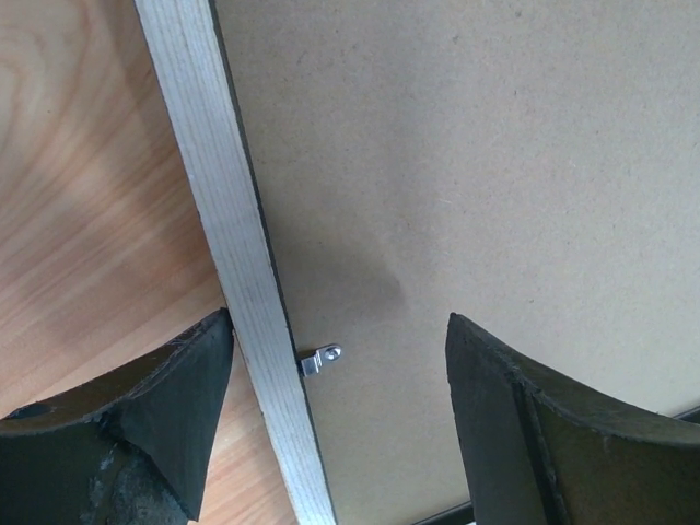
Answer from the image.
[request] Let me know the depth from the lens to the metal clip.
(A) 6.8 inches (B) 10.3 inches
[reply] A
